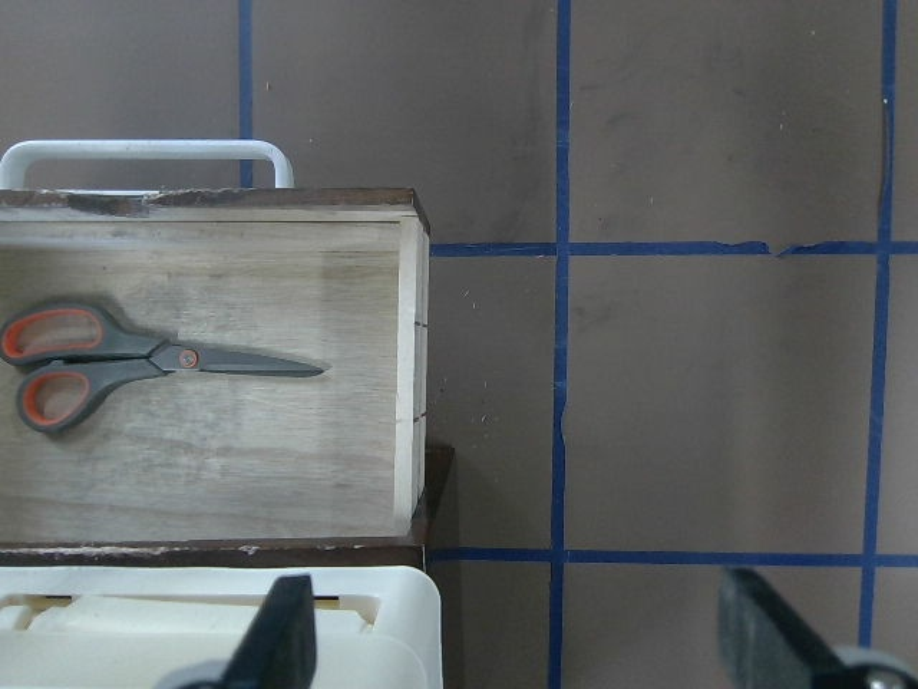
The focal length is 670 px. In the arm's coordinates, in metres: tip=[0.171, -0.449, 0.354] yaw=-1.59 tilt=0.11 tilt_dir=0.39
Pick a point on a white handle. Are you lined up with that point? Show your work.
White handle: pixel (23, 154)
Going straight down, the gripper lands at: (503, 420)
Offset right in the image ≈ -0.267 m
Offset up in the image ≈ 0.173 m
Image right, in the arm's axes = (cos(yaw), sin(yaw)) = (cos(-1.59), sin(-1.59)) = (-0.019, -1.000)
Image up, in the arm's axes = (-sin(yaw), cos(yaw)) = (1.000, -0.019)
Move = offset right × image right + offset up × image up = -0.267 × (-0.019, -1.000) + 0.173 × (1.000, -0.019) = (0.178, 0.264) m
New position = tip + move = (0.171, -0.449) + (0.178, 0.264) = (0.349, -0.185) m
Length of the move = √(0.178² + 0.264²) = 0.318 m
Lined up (within 0.02 m)? 0.318 ≥ 0.02, so no
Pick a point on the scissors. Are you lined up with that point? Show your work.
Scissors: pixel (88, 352)
Going straight down, the gripper lands at: (503, 420)
Offset right in the image ≈ -0.247 m
Offset up in the image ≈ 0.060 m
Image right, in the arm's axes = (cos(yaw), sin(yaw)) = (cos(-1.59), sin(-1.59)) = (-0.019, -1.000)
Image up, in the arm's axes = (-sin(yaw), cos(yaw)) = (1.000, -0.019)
Move = offset right × image right + offset up × image up = -0.247 × (-0.019, -1.000) + 0.060 × (1.000, -0.019) = (0.065, 0.246) m
New position = tip + move = (0.171, -0.449) + (0.065, 0.246) = (0.236, -0.203) m
Length of the move = √(0.065² + 0.246²) = 0.254 m
Lined up (within 0.02 m)? 0.254 ≥ 0.02, so no
